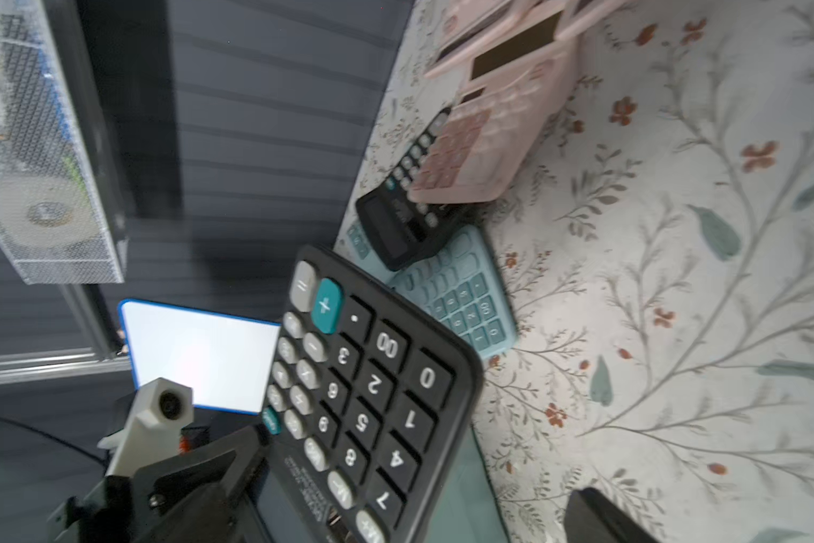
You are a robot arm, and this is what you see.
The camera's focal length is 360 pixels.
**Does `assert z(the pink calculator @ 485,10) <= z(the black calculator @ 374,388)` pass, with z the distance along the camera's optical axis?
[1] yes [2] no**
2

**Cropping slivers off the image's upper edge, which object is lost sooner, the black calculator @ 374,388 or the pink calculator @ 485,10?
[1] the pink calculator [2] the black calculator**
1

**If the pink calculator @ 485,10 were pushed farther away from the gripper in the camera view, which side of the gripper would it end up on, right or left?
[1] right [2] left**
1

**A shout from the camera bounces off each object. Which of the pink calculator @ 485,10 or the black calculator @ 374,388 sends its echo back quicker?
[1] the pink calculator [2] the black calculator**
2

